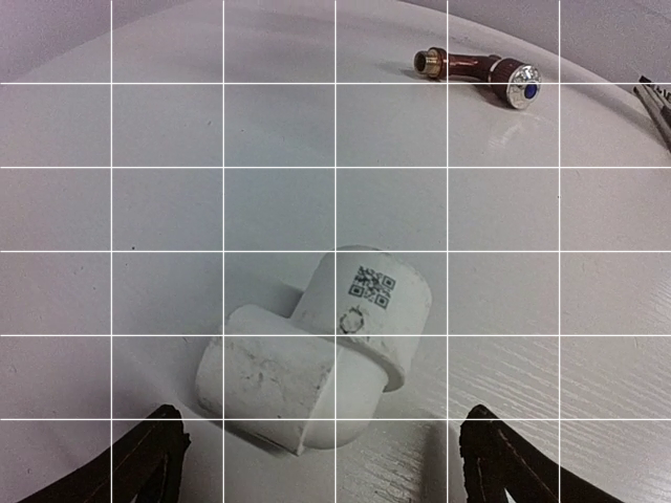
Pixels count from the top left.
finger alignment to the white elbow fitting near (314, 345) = 0.3 cm to the left / 2.9 cm up
